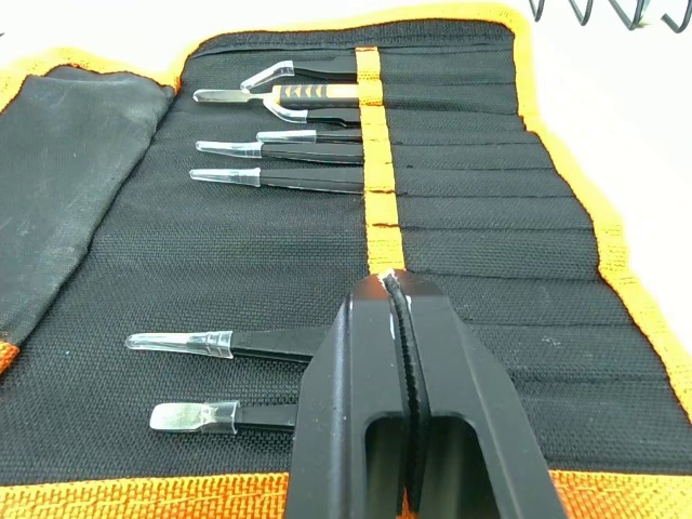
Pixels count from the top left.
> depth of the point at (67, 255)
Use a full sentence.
The estimated depth of the point at (67, 255) from the camera is 119 mm.
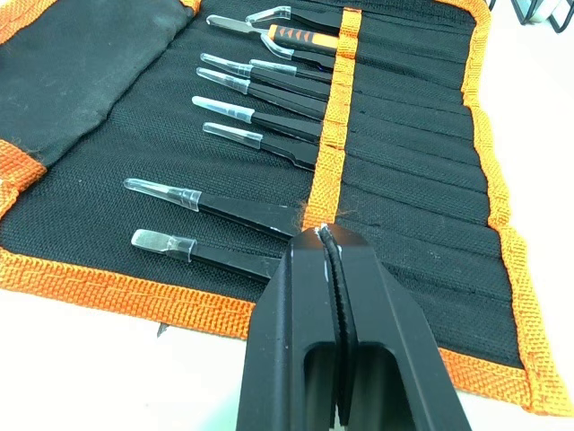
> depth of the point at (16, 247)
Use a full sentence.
The estimated depth of the point at (16, 247) from the camera is 98 mm.
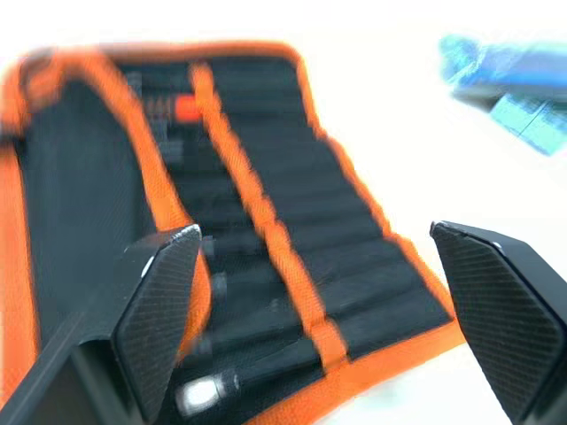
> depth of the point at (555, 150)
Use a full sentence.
The estimated depth of the point at (555, 150) from the camera is 332 mm.
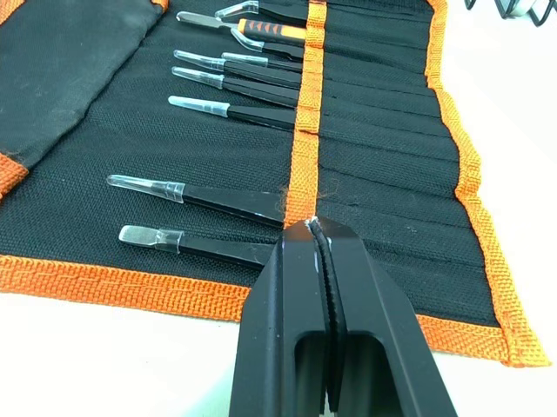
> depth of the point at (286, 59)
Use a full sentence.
The estimated depth of the point at (286, 59) from the camera is 176 mm.
